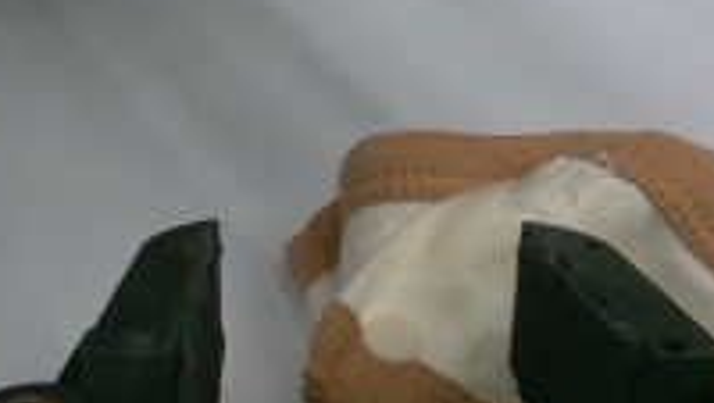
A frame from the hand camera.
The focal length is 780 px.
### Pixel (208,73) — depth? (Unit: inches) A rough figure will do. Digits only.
7

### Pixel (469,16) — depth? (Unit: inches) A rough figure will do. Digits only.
8

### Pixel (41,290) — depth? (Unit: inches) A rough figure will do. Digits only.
6

